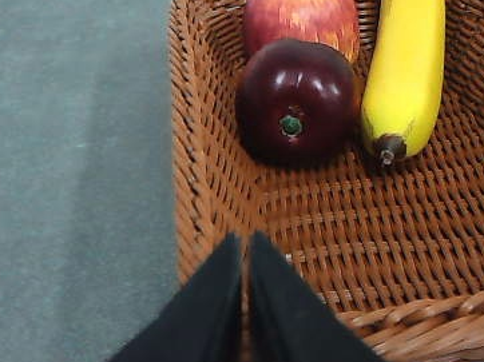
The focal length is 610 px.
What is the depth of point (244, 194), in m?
0.282
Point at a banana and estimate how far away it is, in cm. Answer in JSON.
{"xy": [403, 90], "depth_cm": 29.9}
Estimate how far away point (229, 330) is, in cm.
9.6
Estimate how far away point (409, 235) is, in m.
0.272
